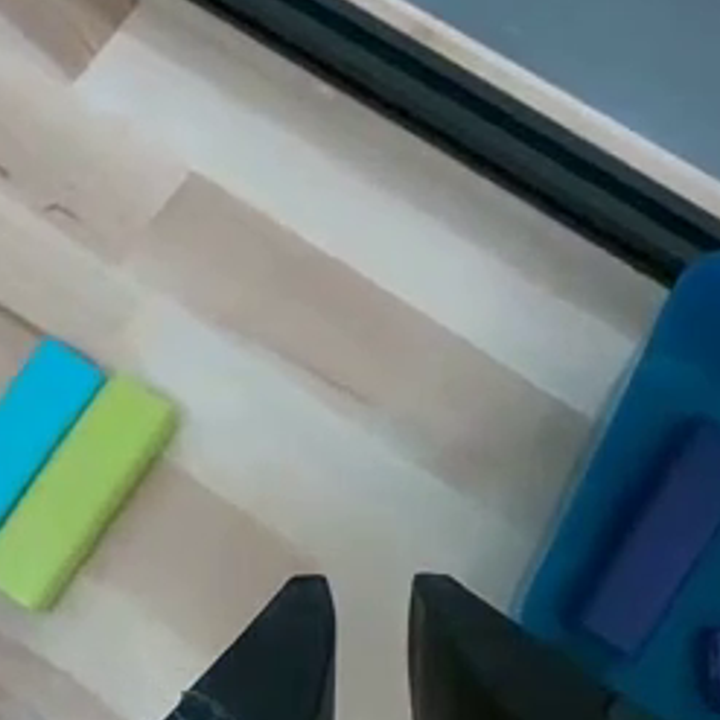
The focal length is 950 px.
How far should the jaws open to grab the yellow-green block at (100,464)?

26 millimetres.

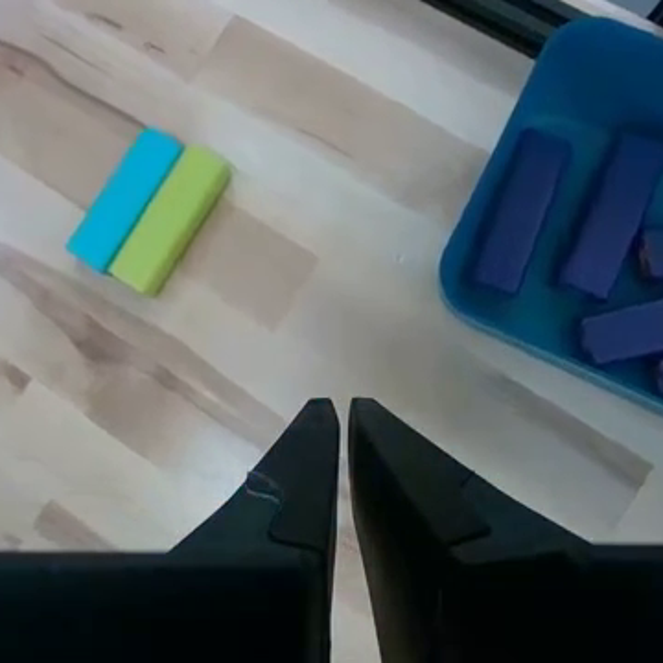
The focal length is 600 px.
How far should the jaws open to grab the blue block at (140,174)?

23 millimetres.

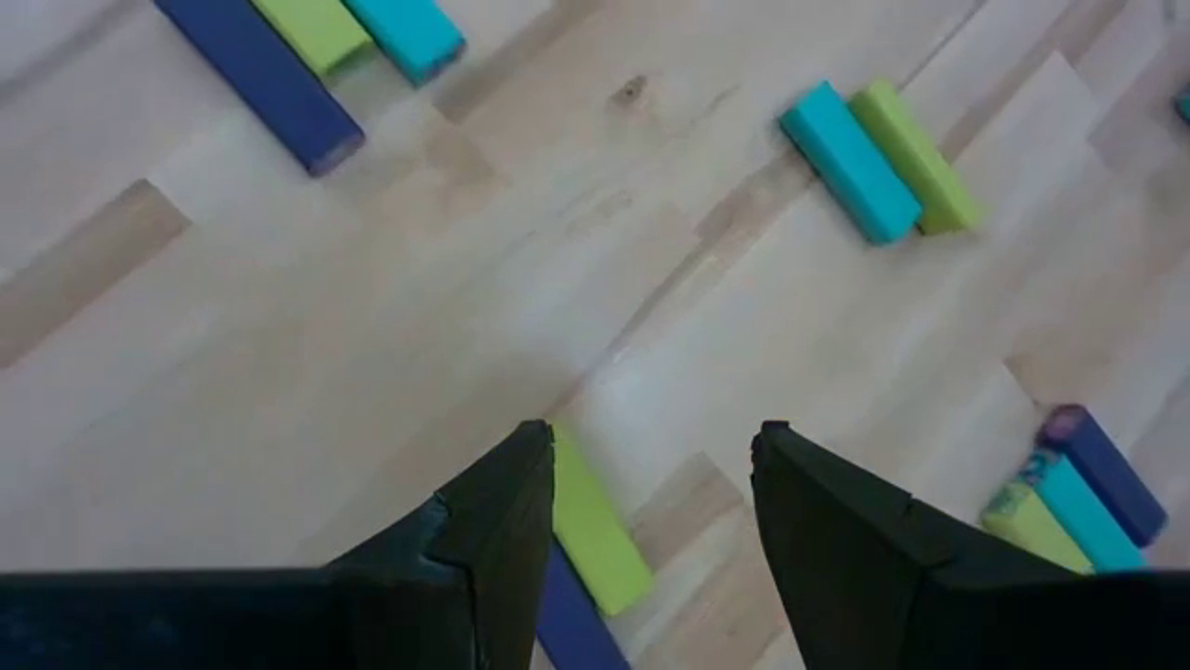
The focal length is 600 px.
How far should the jaws open to grab the cyan-blue rectangular block at (820,123)?

26 millimetres.

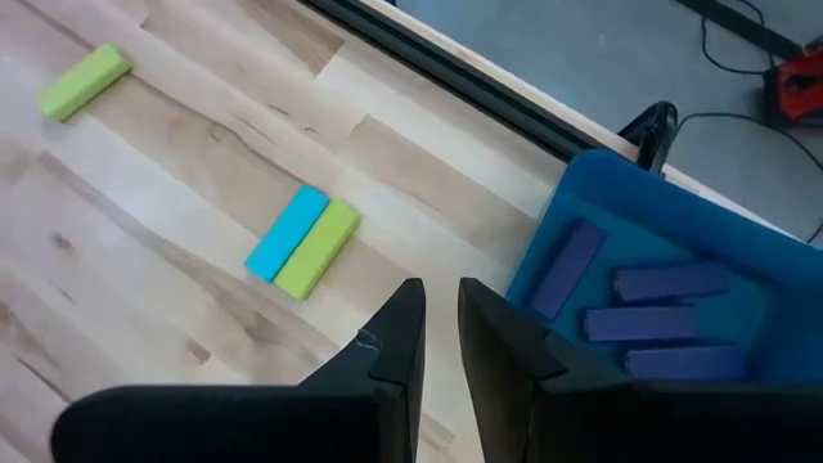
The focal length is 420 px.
How far should the jaws open to grab the dark purple block at (689,278)?

22 millimetres.

